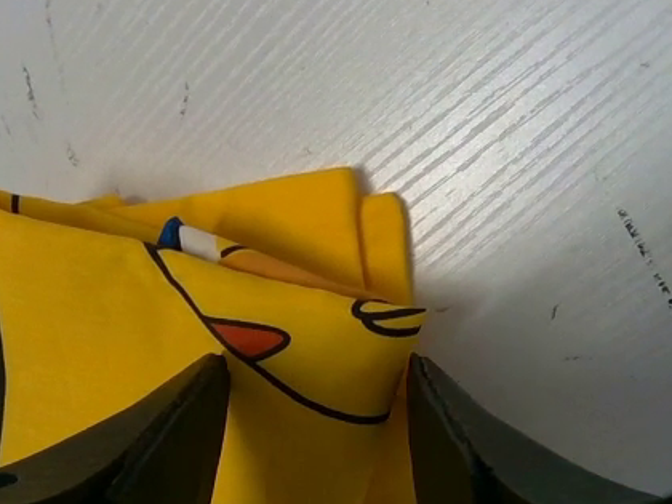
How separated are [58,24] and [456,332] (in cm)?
15.0

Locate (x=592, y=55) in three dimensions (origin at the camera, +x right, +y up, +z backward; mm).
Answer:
(54, 41, -135)

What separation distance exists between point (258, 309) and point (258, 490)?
0.044m

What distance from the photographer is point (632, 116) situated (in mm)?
132

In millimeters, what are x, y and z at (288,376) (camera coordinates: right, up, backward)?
(-10, -27, -135)

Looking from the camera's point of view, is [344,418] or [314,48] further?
[314,48]

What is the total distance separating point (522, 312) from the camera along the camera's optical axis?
146mm

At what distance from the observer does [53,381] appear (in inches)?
6.13

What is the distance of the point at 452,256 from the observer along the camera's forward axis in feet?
0.497

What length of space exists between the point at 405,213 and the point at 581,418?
0.064 meters

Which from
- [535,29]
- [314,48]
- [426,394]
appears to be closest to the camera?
[426,394]

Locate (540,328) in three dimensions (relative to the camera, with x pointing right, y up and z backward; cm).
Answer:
(4.7, -1.8, -14.4)

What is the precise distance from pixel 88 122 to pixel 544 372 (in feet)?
0.491

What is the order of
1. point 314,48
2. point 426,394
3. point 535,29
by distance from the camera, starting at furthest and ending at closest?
point 314,48 > point 535,29 > point 426,394

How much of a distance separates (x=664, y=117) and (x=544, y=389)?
0.212 feet

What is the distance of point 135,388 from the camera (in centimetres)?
15.0

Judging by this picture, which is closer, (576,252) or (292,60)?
(576,252)

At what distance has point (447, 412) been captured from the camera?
105 mm

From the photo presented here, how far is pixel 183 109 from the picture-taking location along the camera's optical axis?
17.9cm

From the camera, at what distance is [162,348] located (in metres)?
0.146

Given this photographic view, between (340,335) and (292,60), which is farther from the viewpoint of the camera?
(292,60)

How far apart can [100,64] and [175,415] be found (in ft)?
0.419

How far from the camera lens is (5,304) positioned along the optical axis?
0.153m
